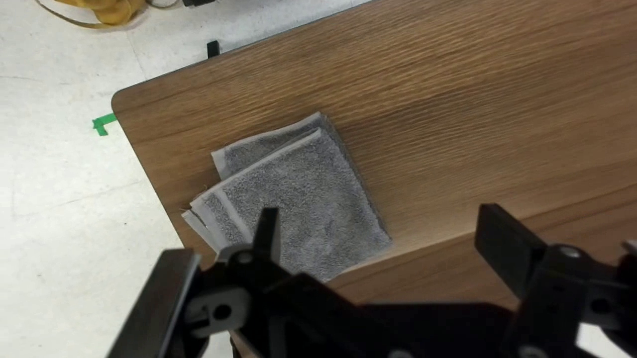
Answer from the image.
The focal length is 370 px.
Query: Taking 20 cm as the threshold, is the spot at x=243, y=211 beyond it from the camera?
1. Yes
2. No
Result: 1
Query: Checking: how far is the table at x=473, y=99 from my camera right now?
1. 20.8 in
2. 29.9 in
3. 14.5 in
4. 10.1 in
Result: 3
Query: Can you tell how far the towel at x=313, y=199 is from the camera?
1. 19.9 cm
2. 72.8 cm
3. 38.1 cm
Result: 3
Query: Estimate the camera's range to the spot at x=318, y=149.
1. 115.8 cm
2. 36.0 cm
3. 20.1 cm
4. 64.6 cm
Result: 2
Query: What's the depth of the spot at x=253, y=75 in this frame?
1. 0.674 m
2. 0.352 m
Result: 2
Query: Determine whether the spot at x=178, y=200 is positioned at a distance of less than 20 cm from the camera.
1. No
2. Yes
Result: 1
